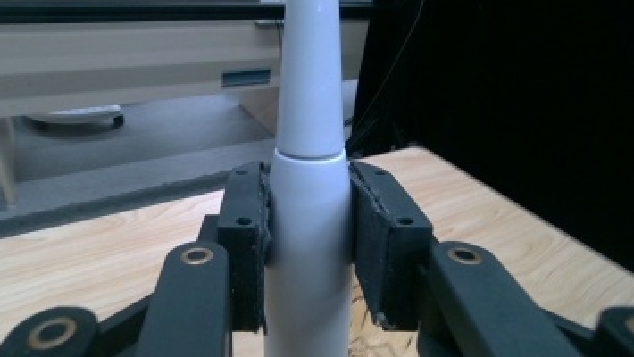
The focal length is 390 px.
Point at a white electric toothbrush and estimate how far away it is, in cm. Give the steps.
Pixel: (309, 286)
Endpoints: (272, 172), (347, 174)
Apparent size = √((347 − 272)² + (174 − 172)²) = 75 px
Actual size ≈ 1.8 cm
Depth = focal length × actual size / apparent size = 390 × 1.8 / 75 = 9.4 cm
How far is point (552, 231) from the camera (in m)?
0.498
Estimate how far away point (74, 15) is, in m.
0.868
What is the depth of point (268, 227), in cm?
9.2
